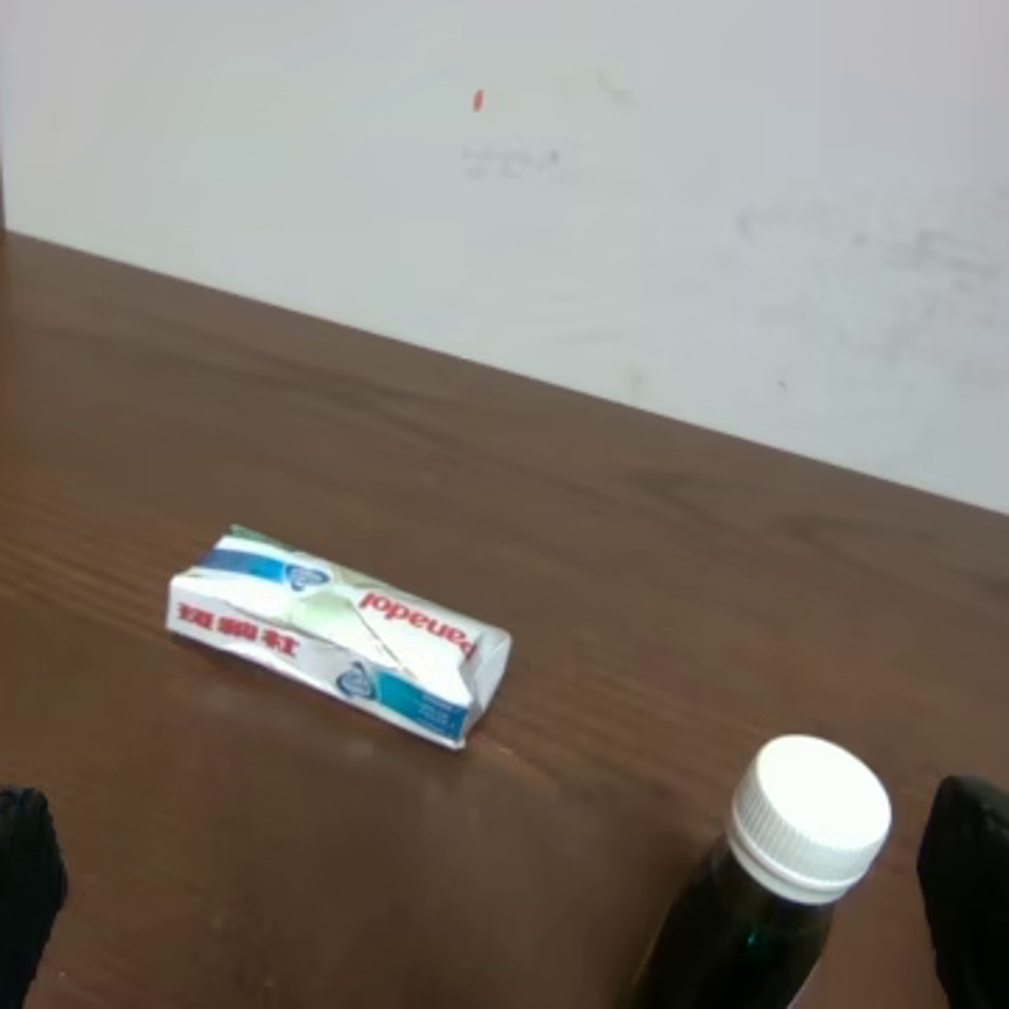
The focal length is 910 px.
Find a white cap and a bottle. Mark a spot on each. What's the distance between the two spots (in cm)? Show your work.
White cap: at (808, 808), depth ≈ 18.3 cm
Bottle: at (746, 926), depth ≈ 19.1 cm
Offset across the image ≈ 2.9 cm
Depth offset = 19.1 − 18.3 = 0.8 cm
Total distance = √(offset across the image² + depth offset²) = √(2.9² + 0.8²) = 3.0 cm
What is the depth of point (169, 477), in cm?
44.6
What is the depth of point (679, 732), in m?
0.36
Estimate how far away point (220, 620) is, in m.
0.34
